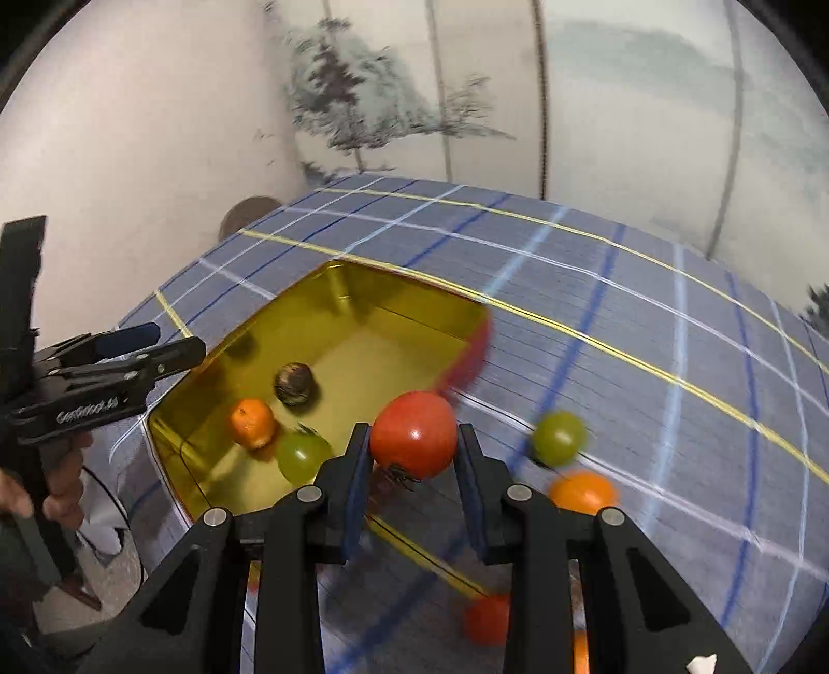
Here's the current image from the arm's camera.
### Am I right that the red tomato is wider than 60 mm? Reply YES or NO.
NO

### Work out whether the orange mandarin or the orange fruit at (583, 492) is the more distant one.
the orange mandarin

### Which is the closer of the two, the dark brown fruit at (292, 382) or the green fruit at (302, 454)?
the green fruit

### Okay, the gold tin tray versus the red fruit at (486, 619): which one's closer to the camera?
the red fruit

